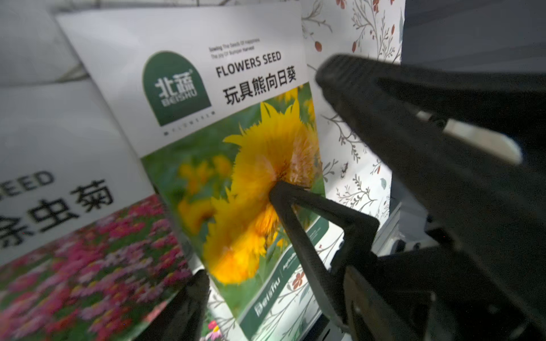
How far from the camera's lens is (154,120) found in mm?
76

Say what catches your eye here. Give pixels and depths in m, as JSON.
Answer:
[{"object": "sunflower packet", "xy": [251, 182], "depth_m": 0.114}]

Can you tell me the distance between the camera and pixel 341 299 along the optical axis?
114 millimetres

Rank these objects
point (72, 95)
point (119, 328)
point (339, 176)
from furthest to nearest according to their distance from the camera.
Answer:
point (339, 176) → point (119, 328) → point (72, 95)

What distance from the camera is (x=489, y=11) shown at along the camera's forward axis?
21.3cm

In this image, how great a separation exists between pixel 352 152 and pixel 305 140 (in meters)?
0.075

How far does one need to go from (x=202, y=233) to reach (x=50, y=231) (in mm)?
53

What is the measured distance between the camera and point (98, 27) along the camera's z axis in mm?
61

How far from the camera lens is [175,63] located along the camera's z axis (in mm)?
77

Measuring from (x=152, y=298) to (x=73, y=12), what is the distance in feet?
0.344

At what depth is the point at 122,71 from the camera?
0.067m

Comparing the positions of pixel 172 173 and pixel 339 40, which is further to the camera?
pixel 339 40

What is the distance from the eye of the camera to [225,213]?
10.6 cm

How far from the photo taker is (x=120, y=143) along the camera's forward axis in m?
0.071

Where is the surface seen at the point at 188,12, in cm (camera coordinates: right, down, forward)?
(-3.4, -5.9, 7.7)

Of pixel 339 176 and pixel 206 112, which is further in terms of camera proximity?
pixel 339 176

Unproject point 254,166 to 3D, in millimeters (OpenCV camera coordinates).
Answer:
(-11, -2, 113)
